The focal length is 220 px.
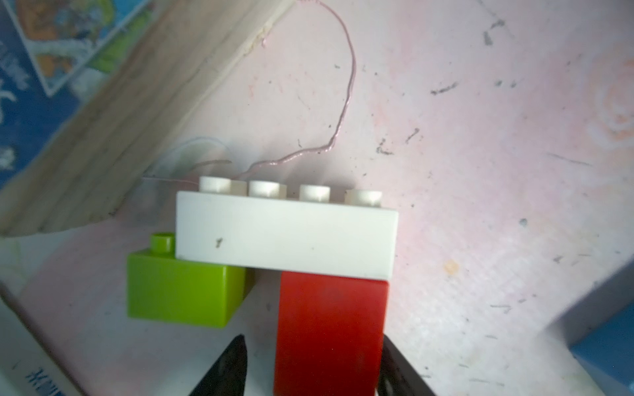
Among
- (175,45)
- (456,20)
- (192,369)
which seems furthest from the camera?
(192,369)

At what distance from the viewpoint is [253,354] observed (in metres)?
0.102

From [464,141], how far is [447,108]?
14mm

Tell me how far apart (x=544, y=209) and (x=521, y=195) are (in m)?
0.011

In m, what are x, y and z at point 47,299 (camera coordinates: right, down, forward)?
(-0.125, 0.039, 0.105)

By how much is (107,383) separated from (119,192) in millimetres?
91

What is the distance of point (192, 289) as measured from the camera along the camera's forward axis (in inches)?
2.62

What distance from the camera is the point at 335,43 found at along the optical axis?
8.6 cm

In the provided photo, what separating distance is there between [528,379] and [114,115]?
17.9cm

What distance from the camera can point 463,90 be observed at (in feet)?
0.281

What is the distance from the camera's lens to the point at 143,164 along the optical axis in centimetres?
8.8

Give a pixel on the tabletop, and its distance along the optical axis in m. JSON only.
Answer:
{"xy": [480, 178], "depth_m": 0.089}

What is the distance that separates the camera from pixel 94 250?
0.101m

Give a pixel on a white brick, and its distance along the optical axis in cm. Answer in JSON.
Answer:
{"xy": [286, 233], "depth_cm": 6.6}

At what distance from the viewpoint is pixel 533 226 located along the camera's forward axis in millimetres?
90

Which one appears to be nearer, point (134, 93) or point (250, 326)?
point (134, 93)

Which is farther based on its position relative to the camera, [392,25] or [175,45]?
[392,25]

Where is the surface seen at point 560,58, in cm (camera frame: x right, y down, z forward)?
(9.3, -5.3, 8.3)

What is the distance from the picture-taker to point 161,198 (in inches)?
3.78
